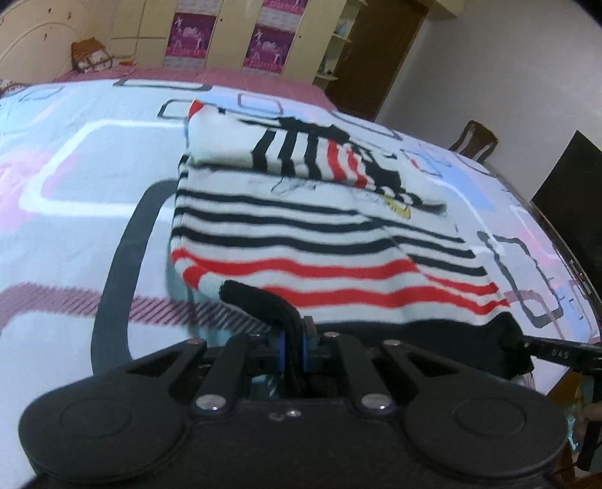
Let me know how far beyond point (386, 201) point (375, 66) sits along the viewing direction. ~2.354 metres
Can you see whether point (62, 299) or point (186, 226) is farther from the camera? point (186, 226)
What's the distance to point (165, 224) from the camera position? ~0.239 metres
